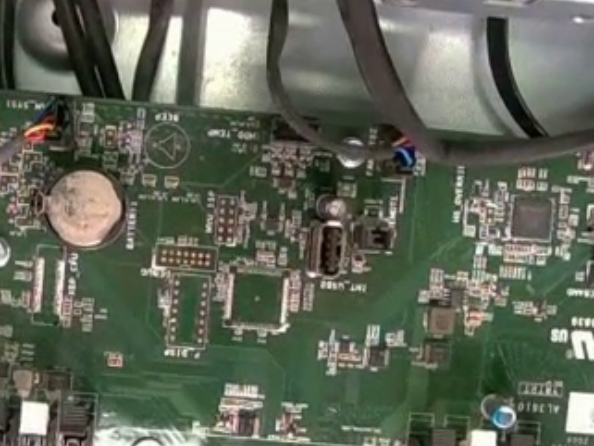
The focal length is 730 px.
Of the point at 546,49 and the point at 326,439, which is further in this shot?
the point at 546,49

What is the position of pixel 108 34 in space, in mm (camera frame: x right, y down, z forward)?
(-56, -56, 213)

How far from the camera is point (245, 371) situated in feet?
0.657

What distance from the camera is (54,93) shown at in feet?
0.688

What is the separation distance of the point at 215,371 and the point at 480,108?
0.356ft

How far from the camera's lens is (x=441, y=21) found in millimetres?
222

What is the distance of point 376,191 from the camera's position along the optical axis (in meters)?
0.206

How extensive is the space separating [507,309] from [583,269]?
2.4cm

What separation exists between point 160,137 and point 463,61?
0.092 metres

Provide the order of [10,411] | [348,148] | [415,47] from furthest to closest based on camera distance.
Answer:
[415,47], [348,148], [10,411]

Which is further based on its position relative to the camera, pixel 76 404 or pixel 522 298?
pixel 522 298

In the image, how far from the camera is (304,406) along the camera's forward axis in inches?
7.97

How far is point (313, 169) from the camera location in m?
0.204

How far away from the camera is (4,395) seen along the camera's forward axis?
0.625 feet

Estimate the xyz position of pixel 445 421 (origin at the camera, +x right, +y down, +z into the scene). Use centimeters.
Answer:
(4.1, 5.5, 20.8)

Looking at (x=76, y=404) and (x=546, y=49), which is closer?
(x=76, y=404)

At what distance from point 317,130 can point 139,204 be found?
5.2cm

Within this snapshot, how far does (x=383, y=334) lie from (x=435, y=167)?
0.158 feet

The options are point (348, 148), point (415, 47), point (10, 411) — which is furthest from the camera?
point (415, 47)

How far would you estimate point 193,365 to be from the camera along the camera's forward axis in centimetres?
19.8

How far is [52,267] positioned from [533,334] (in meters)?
0.135

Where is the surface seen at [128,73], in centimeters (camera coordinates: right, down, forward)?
(-4.9, -4.4, 21.2)

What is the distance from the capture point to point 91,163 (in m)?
0.195
